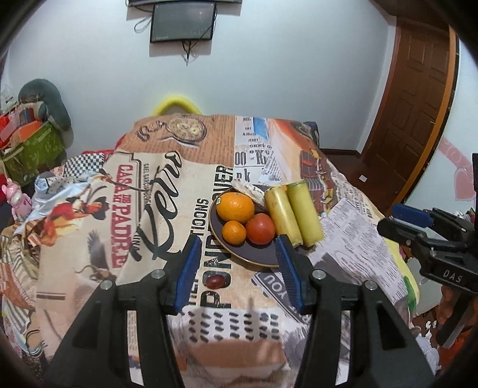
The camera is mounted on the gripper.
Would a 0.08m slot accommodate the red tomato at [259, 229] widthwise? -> yes
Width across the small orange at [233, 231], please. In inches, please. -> 1.5in
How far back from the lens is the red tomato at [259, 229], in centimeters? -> 27.0cm
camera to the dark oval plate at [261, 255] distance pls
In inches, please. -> 10.6in
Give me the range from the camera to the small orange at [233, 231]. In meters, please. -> 0.265m
